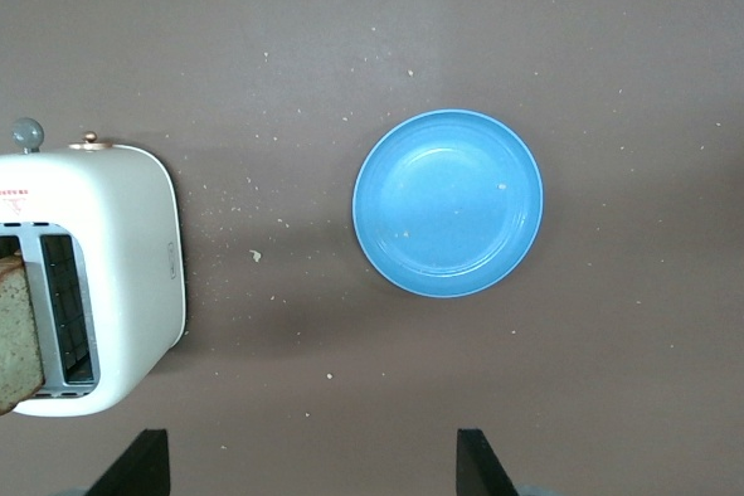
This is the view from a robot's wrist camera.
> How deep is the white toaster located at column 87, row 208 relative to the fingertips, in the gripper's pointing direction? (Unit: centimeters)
21.4
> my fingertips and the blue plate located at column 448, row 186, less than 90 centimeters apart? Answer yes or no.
Yes
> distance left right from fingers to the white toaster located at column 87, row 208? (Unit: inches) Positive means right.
-7.4
